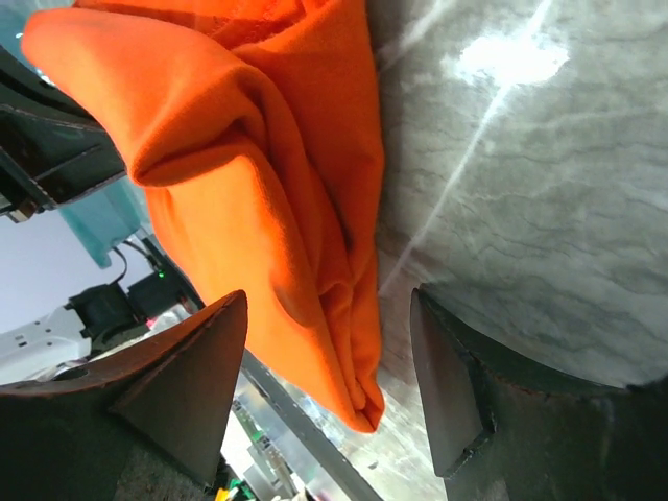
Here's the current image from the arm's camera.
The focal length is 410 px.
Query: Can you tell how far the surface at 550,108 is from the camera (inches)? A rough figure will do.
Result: 3 in.
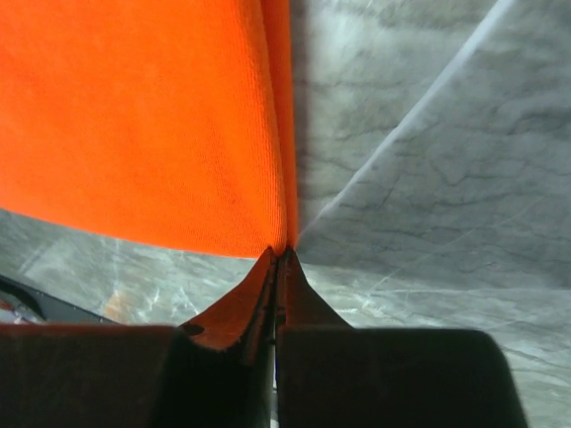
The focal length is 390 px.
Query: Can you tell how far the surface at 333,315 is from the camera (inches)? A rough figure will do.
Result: 3 in.
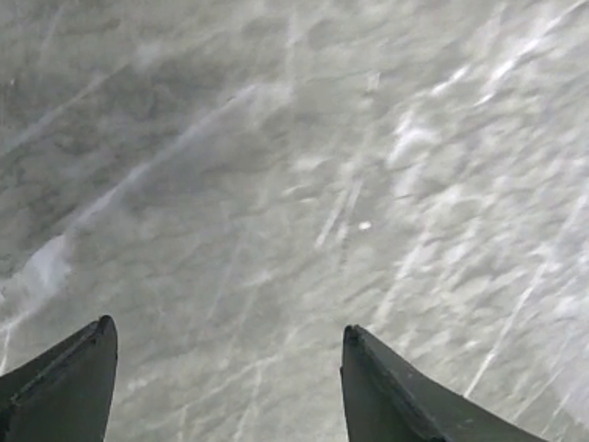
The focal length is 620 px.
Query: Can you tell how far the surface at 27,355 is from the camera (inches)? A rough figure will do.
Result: 7 in.
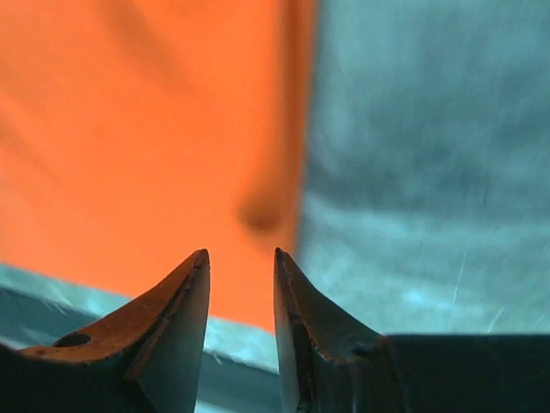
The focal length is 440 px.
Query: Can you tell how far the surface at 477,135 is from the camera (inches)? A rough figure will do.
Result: 5 in.
